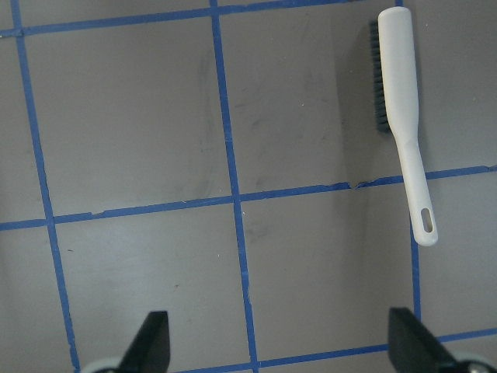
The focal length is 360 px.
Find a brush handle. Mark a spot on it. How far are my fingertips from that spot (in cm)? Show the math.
Where the fingertips would meet: pixel (276, 317), depth ≈ 16.0 cm
Brush handle: pixel (425, 231), depth ≈ 40.9 cm
Ahead = object depth - fingertip depth = 40.9 - 16.0 = 24.9 cm
Right of the fingertips ≈ 18.7 cm
Down from the fingertips ≈ -0.8 cm
Straight-line distance = sqrt(ahead^2 + right^2 + down^2) = sqrt(24.9^2 + 18.7^2 + (-0.8)^2) = 31.2 cm
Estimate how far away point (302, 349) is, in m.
0.51
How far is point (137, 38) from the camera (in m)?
0.45
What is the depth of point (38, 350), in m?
0.49
